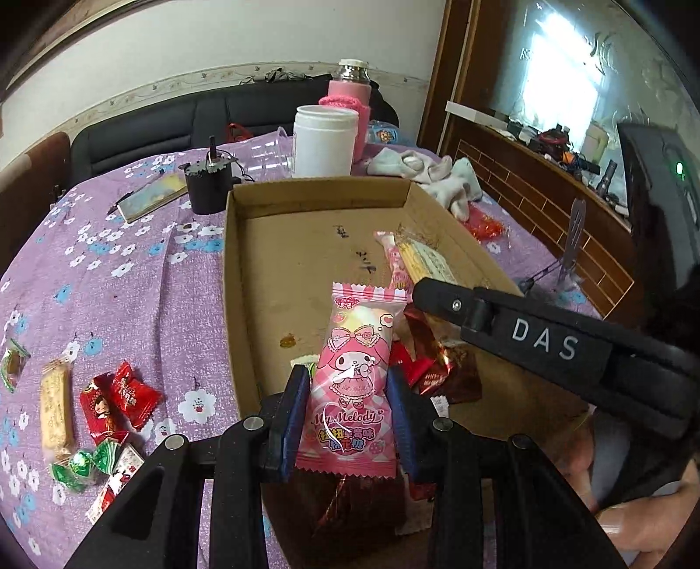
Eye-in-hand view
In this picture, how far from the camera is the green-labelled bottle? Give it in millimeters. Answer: Not found.
What's the distance from my viewpoint to the white jar? Give it in millimeters. Answer: 286
Is a pink flask in the frame? Write 1 for yes and 0 for no. Answer: 1
The surface at (390, 184) nearer to the lens than the cardboard box at (279, 245)? Write 1 for yes and 0 for no. Answer: 0
